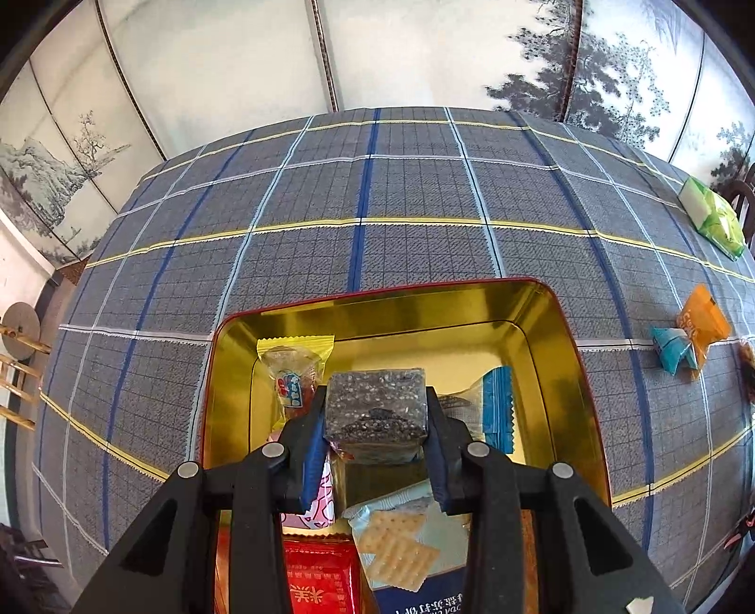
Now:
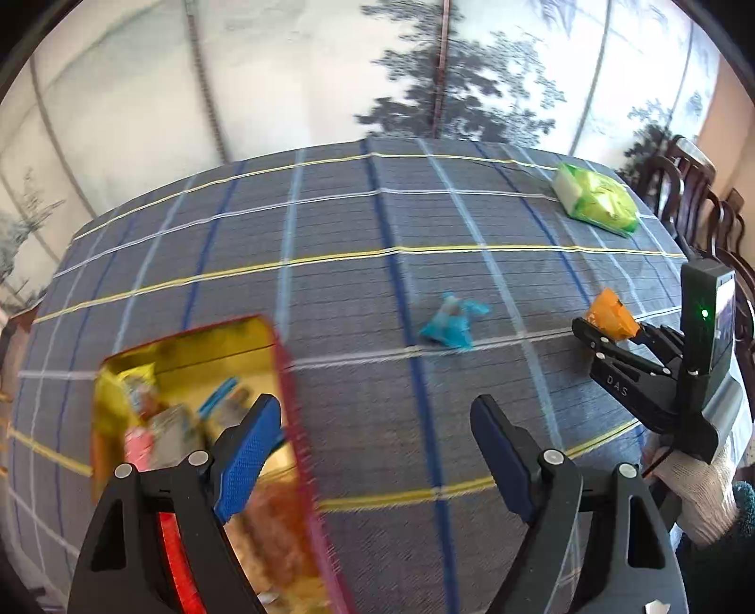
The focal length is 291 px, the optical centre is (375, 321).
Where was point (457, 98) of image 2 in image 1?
[583, 90]
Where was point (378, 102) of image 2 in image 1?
[509, 78]
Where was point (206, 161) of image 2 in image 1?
[312, 111]
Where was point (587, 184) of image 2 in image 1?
[713, 205]
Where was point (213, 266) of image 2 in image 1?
[380, 210]
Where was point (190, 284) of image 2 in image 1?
[352, 227]
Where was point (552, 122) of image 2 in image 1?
[657, 130]
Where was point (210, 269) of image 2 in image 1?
[377, 213]
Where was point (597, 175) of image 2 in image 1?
[717, 197]
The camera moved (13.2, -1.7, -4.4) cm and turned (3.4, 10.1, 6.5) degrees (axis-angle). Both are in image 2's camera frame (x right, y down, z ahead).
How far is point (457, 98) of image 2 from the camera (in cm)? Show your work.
Match in image 1: (583, 90)
Lens distortion: too large to triangulate
Depth ~ 48.3 cm
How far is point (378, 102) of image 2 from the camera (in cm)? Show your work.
Match in image 1: (509, 78)
Lens distortion: too large to triangulate
Depth ~ 48.6 cm
